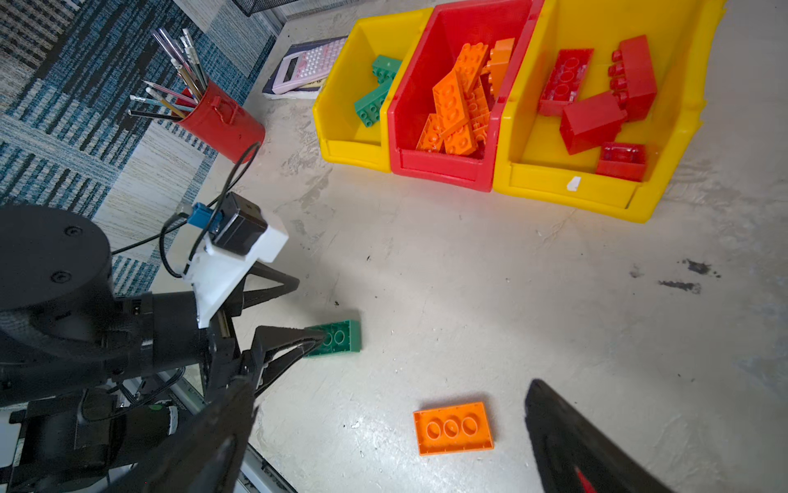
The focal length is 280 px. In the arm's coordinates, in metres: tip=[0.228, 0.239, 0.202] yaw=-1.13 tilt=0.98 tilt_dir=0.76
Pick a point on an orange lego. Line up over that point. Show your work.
Orange lego: at (452, 428)
Where the gripper would land: (476, 388)
Gap right in the picture: about -0.023 m
Gap up in the picture: about -0.029 m
Picture right, in the arm's axes = (cos(yaw), sin(yaw)) = (cos(-1.13), sin(-1.13)) = (0.427, -0.904)
Picture up, in the arm's axes = (-sin(yaw), cos(yaw)) = (0.904, 0.427)
Move = gap right * picture right + gap up * picture up = -0.023 * (0.427, -0.904) + (-0.029) * (0.904, 0.427) = (-0.036, 0.008) m
Target = tip + move = (0.228, 0.239) + (-0.036, 0.008) = (0.192, 0.247) m
Distance to move = sqrt((-0.036)^2 + 0.008^2) = 0.037 m
Lined up to begin with (within 0.02 m)? 0.037 >= 0.02, so no
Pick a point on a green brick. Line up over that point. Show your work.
Green brick: at (343, 332)
Where the gripper would land: (476, 388)
Gap right in the picture: about -0.132 m
Gap up in the picture: about 0.052 m
Picture right, in the arm's axes = (cos(yaw), sin(yaw)) = (cos(-1.13), sin(-1.13)) = (0.427, -0.904)
Picture up, in the arm's axes = (-sin(yaw), cos(yaw)) = (0.904, 0.427)
Move = gap right * picture right + gap up * picture up = -0.132 * (0.427, -0.904) + 0.052 * (0.904, 0.427) = (-0.009, 0.142) m
Target = tip + move = (0.228, 0.239) + (-0.009, 0.142) = (0.219, 0.381) m
Distance to move = sqrt((-0.009)^2 + 0.142^2) = 0.142 m
Lined up to begin with (within 0.02 m)? 0.142 >= 0.02, so no
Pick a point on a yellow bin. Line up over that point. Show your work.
Yellow bin: at (537, 171)
Where the gripper would land: (476, 388)
Gap right in the picture: about 0.083 m
Gap up in the picture: about 0.160 m
Picture right, in the arm's axes = (cos(yaw), sin(yaw)) = (cos(-1.13), sin(-1.13)) = (0.427, -0.904)
Picture up, in the arm's axes = (-sin(yaw), cos(yaw)) = (0.904, 0.427)
Move = gap right * picture right + gap up * picture up = 0.083 * (0.427, -0.904) + 0.160 * (0.904, 0.427) = (0.180, -0.007) m
Target = tip + move = (0.228, 0.239) + (0.180, -0.007) = (0.408, 0.232) m
Distance to move = sqrt(0.180^2 + (-0.007)^2) = 0.180 m
Lined up to begin with (within 0.02 m)? 0.180 >= 0.02, so no
